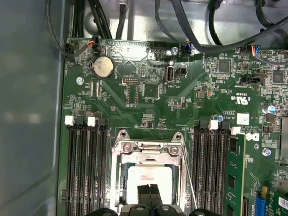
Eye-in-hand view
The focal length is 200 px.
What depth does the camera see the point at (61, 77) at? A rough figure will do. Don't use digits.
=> Twenty centimetres.
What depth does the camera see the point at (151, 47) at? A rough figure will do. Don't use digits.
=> Twenty-one centimetres.
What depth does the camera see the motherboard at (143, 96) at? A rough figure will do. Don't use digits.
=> Twenty centimetres.
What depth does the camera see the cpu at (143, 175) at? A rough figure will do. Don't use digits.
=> Nineteen centimetres.
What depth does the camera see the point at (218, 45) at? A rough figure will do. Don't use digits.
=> Twenty-one centimetres.
